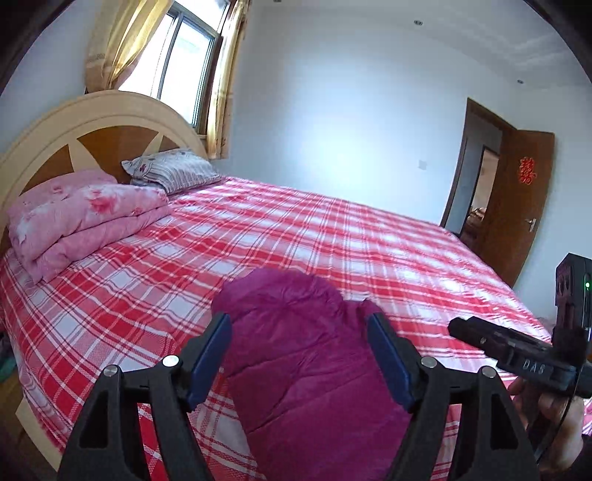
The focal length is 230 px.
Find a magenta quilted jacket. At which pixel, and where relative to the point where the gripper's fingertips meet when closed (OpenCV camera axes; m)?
(307, 355), offset (0.010, 0.076, 0.103)

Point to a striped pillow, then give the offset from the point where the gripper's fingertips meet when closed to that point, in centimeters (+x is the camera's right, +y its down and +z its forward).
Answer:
(174, 170), offset (-60.8, -44.8, 80.8)

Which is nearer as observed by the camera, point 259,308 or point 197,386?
point 197,386

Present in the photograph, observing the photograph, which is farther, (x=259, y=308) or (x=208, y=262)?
(x=208, y=262)

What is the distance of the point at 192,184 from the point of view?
1071 mm

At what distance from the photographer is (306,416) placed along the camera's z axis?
171 mm

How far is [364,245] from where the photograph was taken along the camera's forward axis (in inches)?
30.38

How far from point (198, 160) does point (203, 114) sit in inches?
28.32

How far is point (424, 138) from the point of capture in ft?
6.354

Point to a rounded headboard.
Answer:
[74,125]

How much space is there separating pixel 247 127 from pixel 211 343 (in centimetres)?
253.6

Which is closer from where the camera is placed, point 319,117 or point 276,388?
point 276,388

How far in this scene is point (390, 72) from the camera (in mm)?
1678

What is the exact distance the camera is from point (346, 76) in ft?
5.849

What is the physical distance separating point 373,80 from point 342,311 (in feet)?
8.162

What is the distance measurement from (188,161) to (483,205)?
486.1cm

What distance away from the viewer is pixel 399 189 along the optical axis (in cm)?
222.2

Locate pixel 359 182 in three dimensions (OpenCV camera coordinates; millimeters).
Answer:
(643, -757, 2257)

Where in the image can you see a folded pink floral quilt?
[85, 218]

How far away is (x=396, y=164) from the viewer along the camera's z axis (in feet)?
6.943

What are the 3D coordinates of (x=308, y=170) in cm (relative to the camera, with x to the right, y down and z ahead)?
(10.5, -88.4, 226.9)
